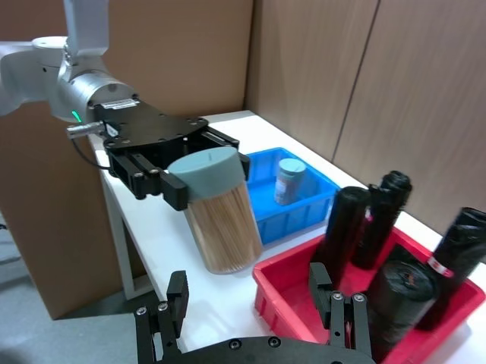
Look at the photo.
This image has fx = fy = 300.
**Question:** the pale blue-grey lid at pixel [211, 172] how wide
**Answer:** ~0.038 metres

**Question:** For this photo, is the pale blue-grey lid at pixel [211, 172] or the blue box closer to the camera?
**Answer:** the pale blue-grey lid

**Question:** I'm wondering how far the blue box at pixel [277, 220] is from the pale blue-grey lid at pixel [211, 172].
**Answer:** ~0.307 metres

